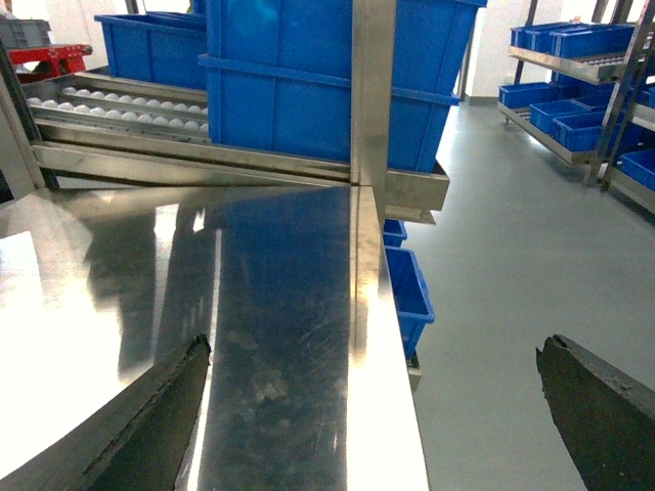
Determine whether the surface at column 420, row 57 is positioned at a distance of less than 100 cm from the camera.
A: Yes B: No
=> A: Yes
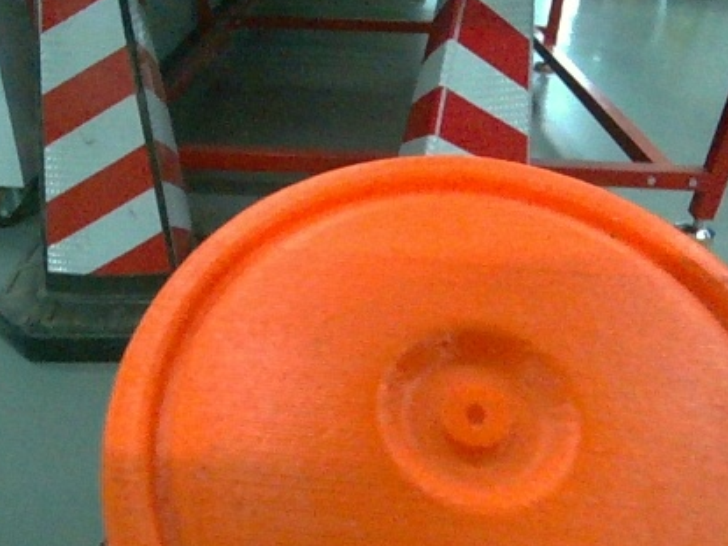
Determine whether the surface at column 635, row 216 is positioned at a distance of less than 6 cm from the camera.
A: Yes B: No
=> B: No
